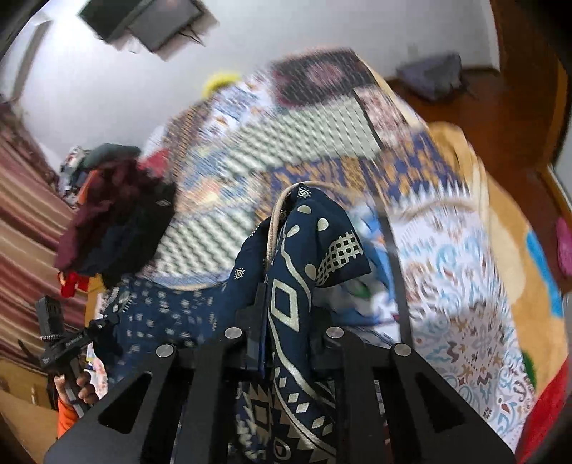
How much more distant from the viewpoint is point (167, 67) than point (280, 139)? Roughly is fine. approximately 52 centimeters
What distance is point (210, 368) from the camera at? Roughly is fine. approximately 6 centimeters
Verify: point (459, 314) has smaller depth from the camera than point (355, 287). yes
